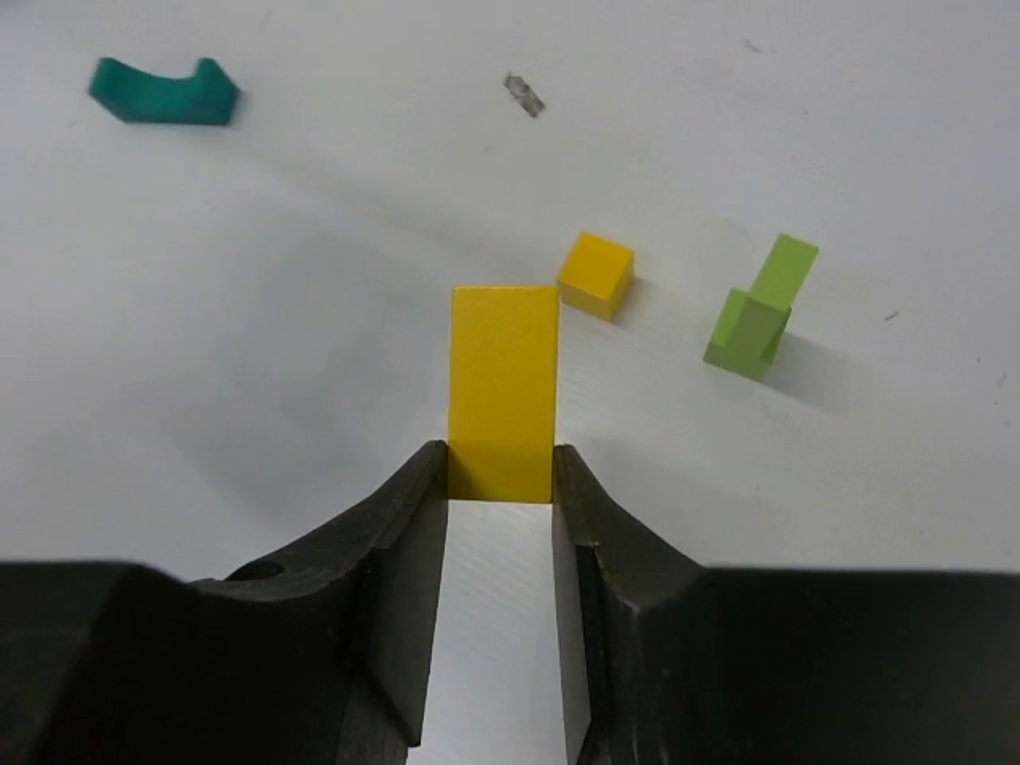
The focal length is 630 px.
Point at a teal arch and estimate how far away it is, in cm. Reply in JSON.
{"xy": [164, 91], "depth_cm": 34.5}
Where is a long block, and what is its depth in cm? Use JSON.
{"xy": [502, 391], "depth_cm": 14.3}
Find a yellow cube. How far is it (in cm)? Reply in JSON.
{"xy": [595, 274], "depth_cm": 26.1}
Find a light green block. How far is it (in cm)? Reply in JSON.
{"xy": [762, 306], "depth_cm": 19.8}
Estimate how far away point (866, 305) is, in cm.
26.2
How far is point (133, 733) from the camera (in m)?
0.035
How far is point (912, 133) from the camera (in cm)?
28.0
